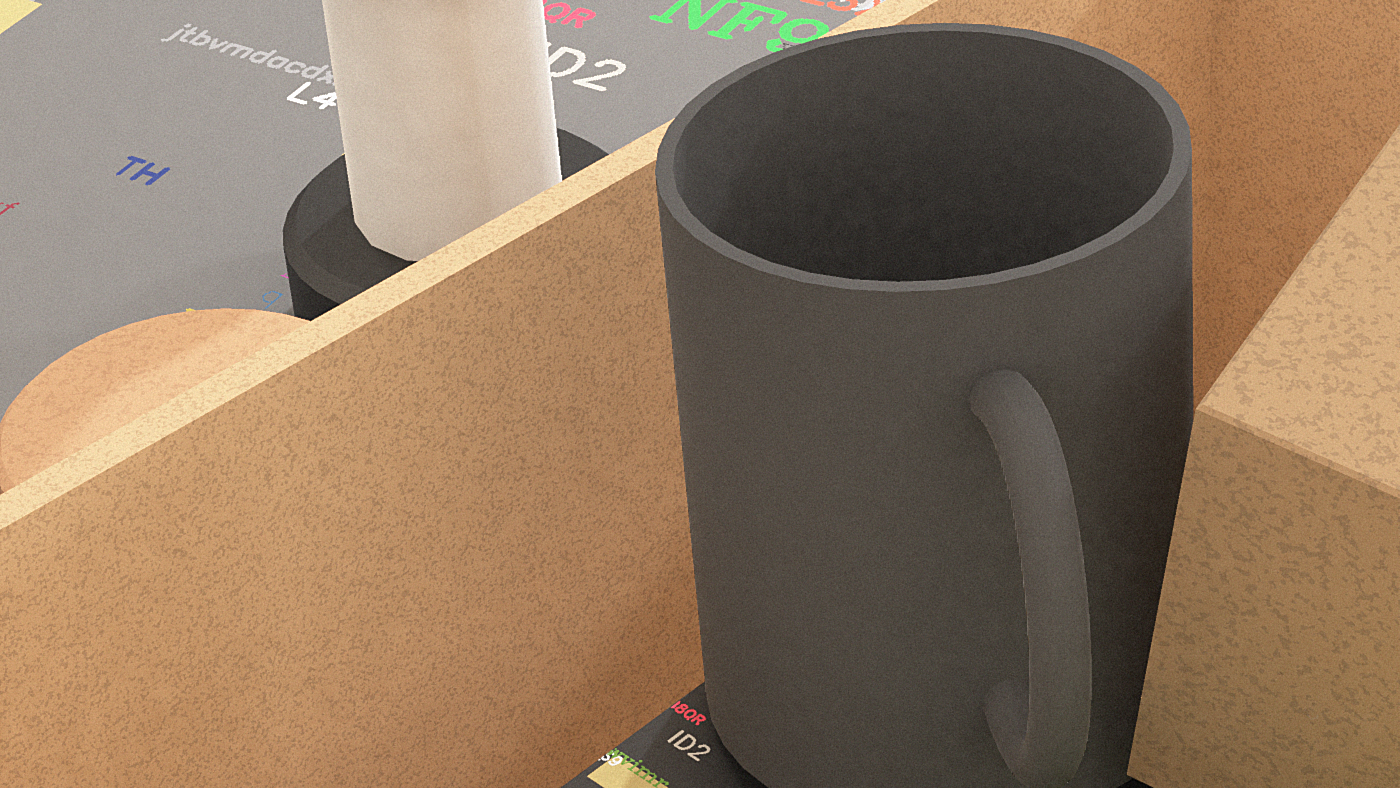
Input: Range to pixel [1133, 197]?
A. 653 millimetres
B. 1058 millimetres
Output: A
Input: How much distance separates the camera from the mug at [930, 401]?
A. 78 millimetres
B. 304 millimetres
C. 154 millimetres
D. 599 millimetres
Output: D
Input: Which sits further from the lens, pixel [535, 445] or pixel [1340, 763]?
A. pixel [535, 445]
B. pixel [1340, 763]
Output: A
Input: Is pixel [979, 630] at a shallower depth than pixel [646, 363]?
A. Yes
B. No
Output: A
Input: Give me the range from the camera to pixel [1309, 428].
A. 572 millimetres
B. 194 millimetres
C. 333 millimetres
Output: A
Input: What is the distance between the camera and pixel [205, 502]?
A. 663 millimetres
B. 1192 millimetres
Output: A
